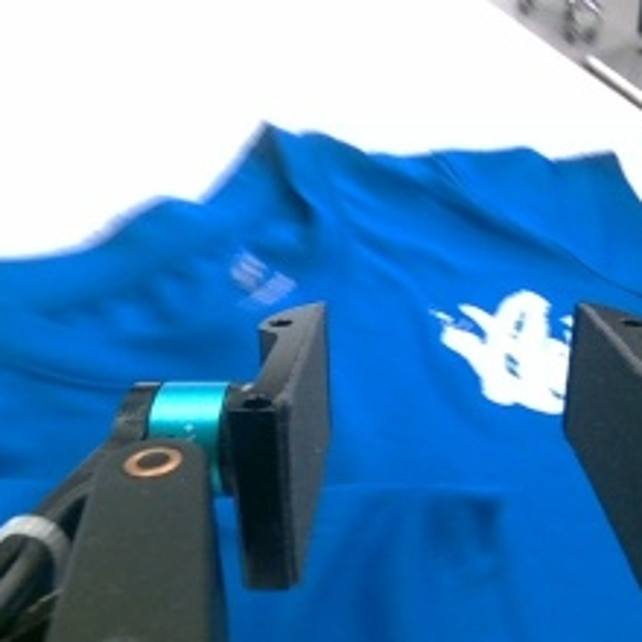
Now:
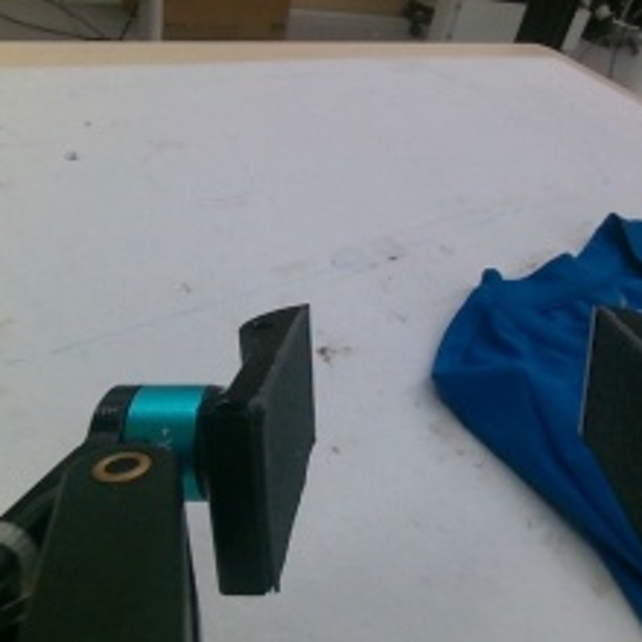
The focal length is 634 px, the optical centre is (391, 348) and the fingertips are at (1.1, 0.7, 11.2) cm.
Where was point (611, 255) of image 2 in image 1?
[264, 185]
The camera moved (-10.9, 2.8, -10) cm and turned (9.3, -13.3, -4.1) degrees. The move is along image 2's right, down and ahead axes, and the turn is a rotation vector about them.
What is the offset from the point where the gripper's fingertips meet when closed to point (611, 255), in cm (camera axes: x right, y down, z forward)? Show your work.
Match in image 1: (264, 185)
Lens distortion: small
With the camera's turn undone = (264, 185) rotated by (-9.3, 13.3, 4.1) degrees = (422, 290)
Parallax in x = 422 - 611 = -189 px
Pixels from centre = 422 - 391 = 31 px
Depth = (focal length × move right - pixels from centre × move ahead) / parallax = (634 × (-10.9) - 31 × (-10)) / (-189) = (-6910.6 - (-310)) / (-189) = -6600.6 / (-189) = 34.9 cm
Right of the camera = (x - centre x) × depth / focal length = (611 - 391) × 34.9 / 634 = 12.1 cm
Down from the camera = (y - centre y) × depth / focal length = (255 - 348) × 34.9 / 634 = -5.1 cm
Offset = (right, down, depth) - fingertips = (12.1, -5.1, 34.9) - (1.1, 0.7, 11.2) = (11.0, -5.8, 23.7) cm
Between the fingers? no
